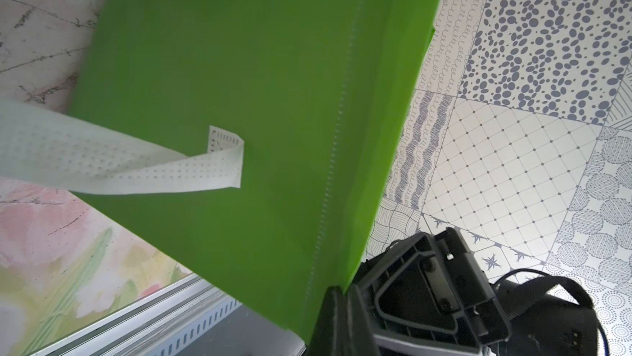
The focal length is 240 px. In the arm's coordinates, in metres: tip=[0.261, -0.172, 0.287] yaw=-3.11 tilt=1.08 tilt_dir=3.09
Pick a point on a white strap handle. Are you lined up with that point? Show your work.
White strap handle: pixel (131, 162)
Going straight down, the gripper lands at: (56, 142)
Error right in the image ≈ -0.016 m, after correcting for the viewing angle (in raw pixels, the point is right of the landing spot)
Error up in the image ≈ 0.044 m, after correcting for the viewing angle (in raw pixels, the point is below the landing spot)
Image right, in the arm's axes = (cos(yaw), sin(yaw)) = (cos(-3.11), sin(-3.11)) = (-1.000, -0.032)
Image up, in the arm's axes = (-sin(yaw), cos(yaw)) = (0.032, -1.000)
Move = error right × image right + error up × image up = -0.016 × (-1.000, -0.032) + 0.044 × (0.032, -1.000) = (0.017, -0.043) m
Goal = tip + move = (0.261, -0.172) + (0.017, -0.043) = (0.278, -0.215) m
Distance to move = √(0.017² + (-0.043)²) = 0.046 m
Lined up (within 0.02 m)? 0.046 ≥ 0.02, so no
